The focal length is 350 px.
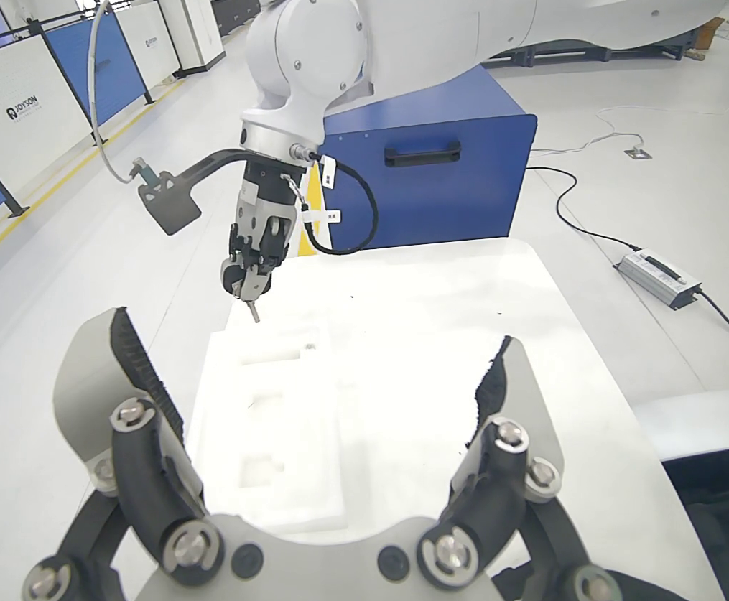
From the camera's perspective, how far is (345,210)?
0.767 metres

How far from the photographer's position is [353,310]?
62.9 cm

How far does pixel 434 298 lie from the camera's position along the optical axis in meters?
0.638

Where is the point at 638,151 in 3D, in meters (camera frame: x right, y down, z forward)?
(1.722, -0.935, 2.311)

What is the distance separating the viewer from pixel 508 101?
0.715 m

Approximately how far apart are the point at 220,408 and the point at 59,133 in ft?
13.889

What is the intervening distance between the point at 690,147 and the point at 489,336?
2764 mm

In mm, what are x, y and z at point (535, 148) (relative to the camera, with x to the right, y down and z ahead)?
(1136, -1009, 2445)

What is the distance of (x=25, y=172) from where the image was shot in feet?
8.702

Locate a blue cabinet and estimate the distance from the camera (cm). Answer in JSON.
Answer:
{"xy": [449, 152], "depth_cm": 67.0}

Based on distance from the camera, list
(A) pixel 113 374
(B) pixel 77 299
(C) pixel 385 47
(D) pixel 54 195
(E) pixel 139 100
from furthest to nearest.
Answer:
(E) pixel 139 100
(D) pixel 54 195
(B) pixel 77 299
(C) pixel 385 47
(A) pixel 113 374

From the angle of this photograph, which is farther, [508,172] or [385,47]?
[508,172]

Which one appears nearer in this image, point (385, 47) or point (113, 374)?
point (113, 374)

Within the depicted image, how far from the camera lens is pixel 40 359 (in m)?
1.357

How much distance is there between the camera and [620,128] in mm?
2574

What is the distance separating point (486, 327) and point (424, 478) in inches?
10.62

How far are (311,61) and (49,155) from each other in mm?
4151

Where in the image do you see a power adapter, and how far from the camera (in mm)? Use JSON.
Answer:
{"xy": [658, 276], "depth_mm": 1399}

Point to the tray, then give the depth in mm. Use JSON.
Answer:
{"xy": [270, 438], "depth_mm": 426}

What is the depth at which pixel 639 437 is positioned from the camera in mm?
436
